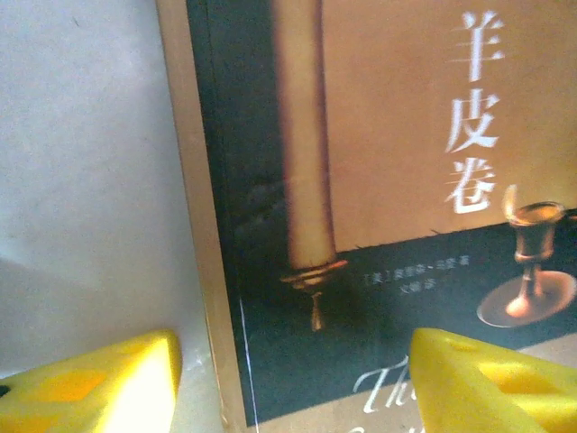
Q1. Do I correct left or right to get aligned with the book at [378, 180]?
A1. Right.

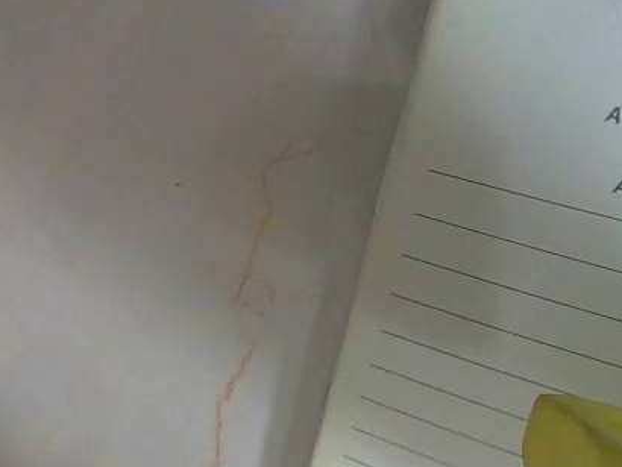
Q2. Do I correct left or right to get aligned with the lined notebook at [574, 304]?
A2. Right.

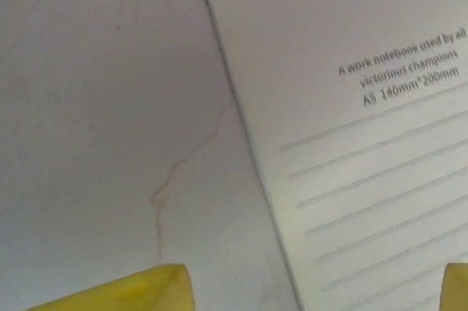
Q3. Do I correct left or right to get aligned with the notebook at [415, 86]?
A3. Right.

